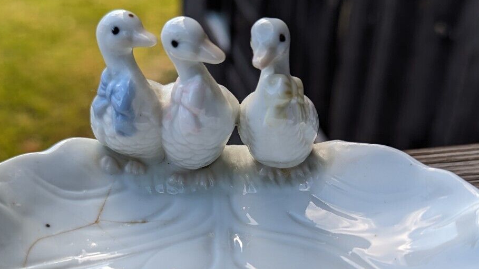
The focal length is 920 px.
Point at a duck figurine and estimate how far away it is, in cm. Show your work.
Location: (126, 96)
Opposite edges: (119, 10), (133, 172)
Apparent size = sqrt((133 - 119)^2 + (172 - 10)^2) = 163 px
Actual size: about 4.8 cm
Depth = focal length * actual size / apparent size = 920 * 4.8 / 163 = 27.1 cm
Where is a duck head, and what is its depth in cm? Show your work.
Location: (189, 42)
Opposite edges: (163, 28), (223, 61)
Apparent size = sqrt((223 - 163)^2 + (61 - 28)^2) = 68 px
Actual size: about 2.0 cm
Depth = focal length * actual size / apparent size = 920 * 2.0 / 68 = 27.1 cm
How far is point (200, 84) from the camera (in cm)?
26.8
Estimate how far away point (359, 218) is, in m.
0.279
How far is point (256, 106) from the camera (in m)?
0.273
